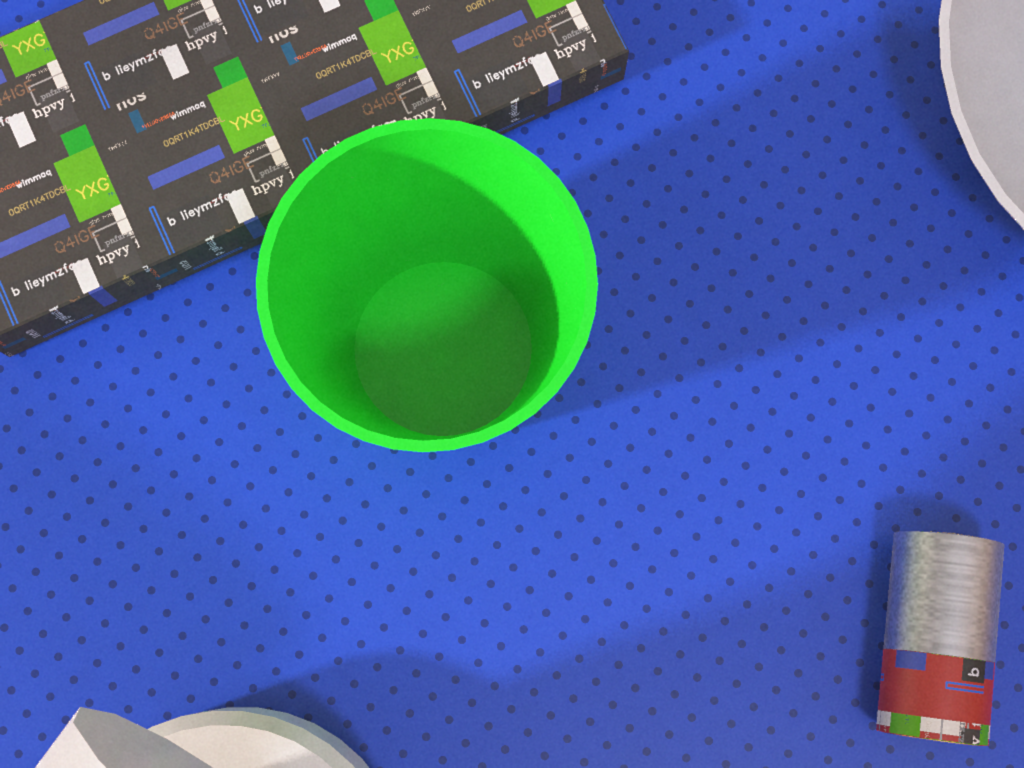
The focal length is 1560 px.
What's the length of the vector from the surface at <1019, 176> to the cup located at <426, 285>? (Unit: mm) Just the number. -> 194
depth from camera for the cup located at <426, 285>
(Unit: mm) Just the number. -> 509
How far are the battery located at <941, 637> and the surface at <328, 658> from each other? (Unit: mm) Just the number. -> 188
